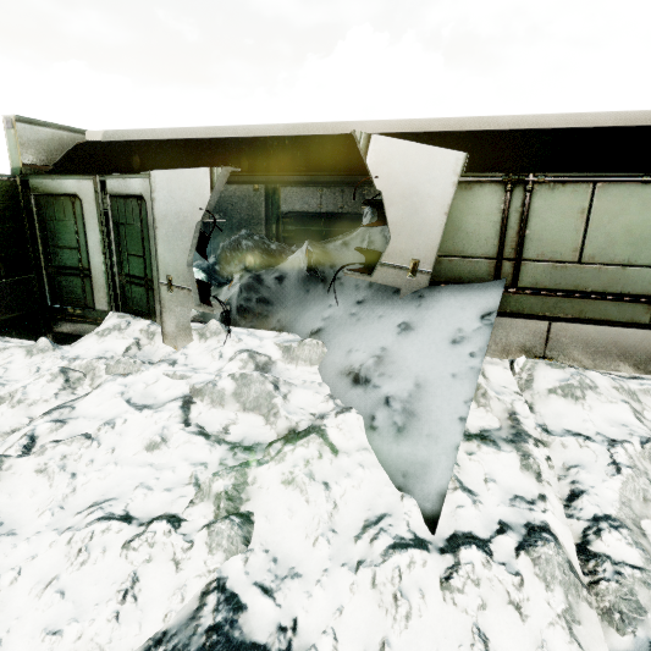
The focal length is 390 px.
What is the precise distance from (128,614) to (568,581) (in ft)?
9.72

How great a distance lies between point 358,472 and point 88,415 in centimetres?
308

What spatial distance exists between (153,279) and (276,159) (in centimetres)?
277

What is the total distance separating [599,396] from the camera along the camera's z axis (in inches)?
184

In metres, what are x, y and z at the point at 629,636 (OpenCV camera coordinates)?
(1.90, 1.95, 2.69)

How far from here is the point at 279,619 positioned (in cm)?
262

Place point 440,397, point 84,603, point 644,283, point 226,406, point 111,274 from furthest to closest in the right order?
point 111,274 → point 644,283 → point 226,406 → point 440,397 → point 84,603

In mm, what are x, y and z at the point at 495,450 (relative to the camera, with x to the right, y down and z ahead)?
(1634, 1194, 3976)

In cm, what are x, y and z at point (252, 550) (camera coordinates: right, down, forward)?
(-57, 170, 305)

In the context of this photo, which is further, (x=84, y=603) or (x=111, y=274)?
(x=111, y=274)

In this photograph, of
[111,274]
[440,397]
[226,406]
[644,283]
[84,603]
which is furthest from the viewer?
[111,274]

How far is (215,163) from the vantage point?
6.17m

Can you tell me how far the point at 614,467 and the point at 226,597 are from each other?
3461mm

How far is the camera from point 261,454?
3903mm

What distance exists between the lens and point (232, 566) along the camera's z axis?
2.92m

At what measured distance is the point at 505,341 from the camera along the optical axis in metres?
5.59

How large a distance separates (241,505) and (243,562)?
464mm

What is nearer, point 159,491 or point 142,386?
point 159,491

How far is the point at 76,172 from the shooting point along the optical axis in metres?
6.59

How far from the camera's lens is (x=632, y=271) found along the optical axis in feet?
16.4

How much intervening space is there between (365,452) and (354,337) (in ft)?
6.27

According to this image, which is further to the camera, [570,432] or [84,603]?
[570,432]

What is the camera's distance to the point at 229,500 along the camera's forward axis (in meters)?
3.30
